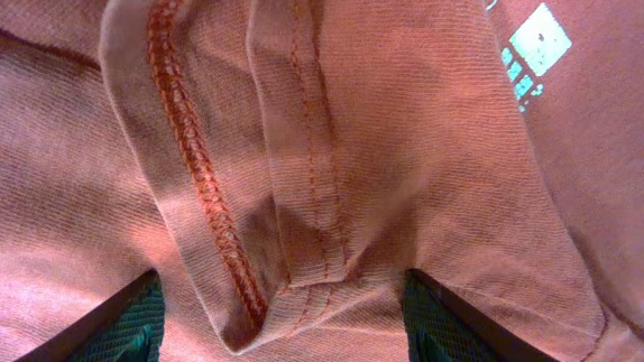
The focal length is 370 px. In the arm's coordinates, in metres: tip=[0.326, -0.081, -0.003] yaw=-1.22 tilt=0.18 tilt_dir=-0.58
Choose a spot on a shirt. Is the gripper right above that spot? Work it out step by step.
Shirt: pixel (38, 183)
Spot straight below the gripper: (282, 290)
Offset right in the image ~ -0.054 m
Offset up in the image ~ 0.032 m
Image right, in the arm's axes = (cos(yaw), sin(yaw)) = (cos(-1.22), sin(-1.22)) = (0.344, -0.939)
Image up, in the arm's axes = (-sin(yaw), cos(yaw)) = (0.939, 0.344)
Move = offset right * image right + offset up * image up = -0.054 * (0.344, -0.939) + 0.032 * (0.939, 0.344) = (0.011, 0.062) m
New position = tip + move = (0.326, -0.081) + (0.011, 0.062) = (0.337, -0.019) m
Distance to move = sqrt(0.011**2 + 0.062**2) = 0.063 m
Lined up (within 0.02 m)? 0.063 >= 0.02, so no
